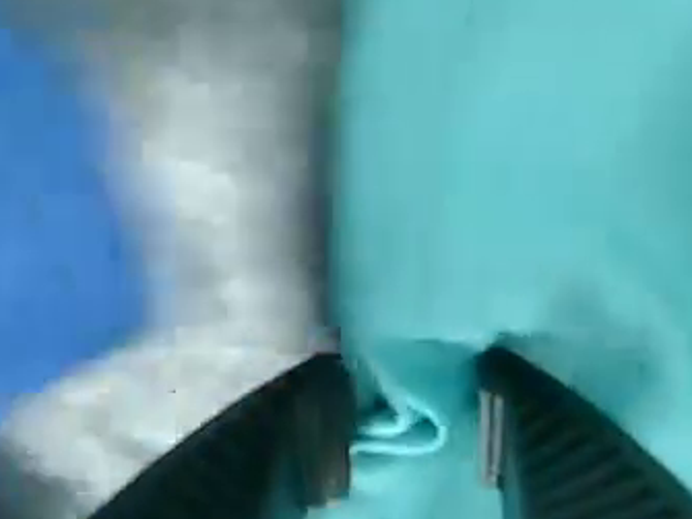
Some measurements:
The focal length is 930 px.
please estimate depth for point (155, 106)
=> Around 0.100 m
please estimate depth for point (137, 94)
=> Around 0.099 m
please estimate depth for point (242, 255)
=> Around 0.114 m
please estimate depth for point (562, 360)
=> Around 0.124 m
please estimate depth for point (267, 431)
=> Around 0.113 m
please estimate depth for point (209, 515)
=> Around 0.100 m
